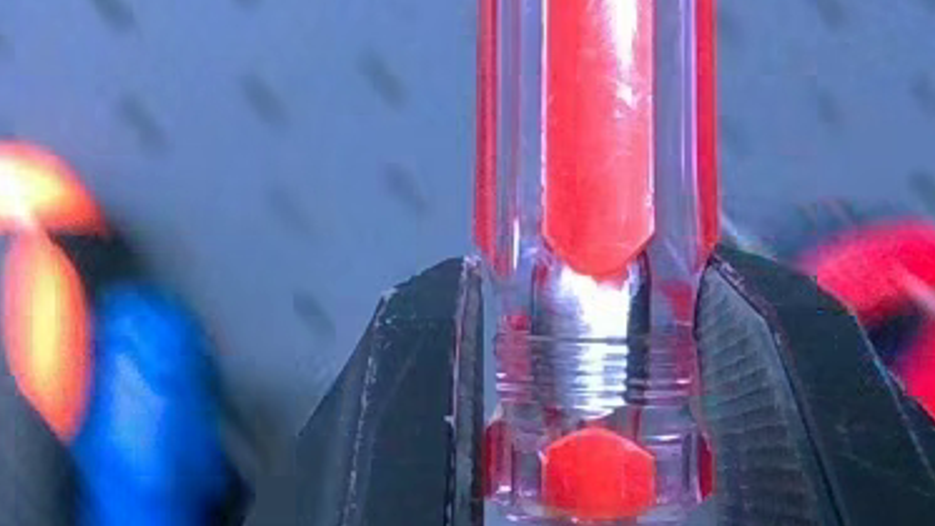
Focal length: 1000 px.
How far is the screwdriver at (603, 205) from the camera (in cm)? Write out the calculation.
Physical size ≈ 2.5 cm
Edge pixels: (477, 205), (718, 205)
Size in pixels = 718 − 477 = 241 px
Distance from the camera = focal length × physical size ÷ size in pixels = 1000 × 2.5 ÷ 241 = 10.4 cm
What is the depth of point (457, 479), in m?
0.068
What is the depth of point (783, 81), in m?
0.222
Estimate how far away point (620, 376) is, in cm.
9.6
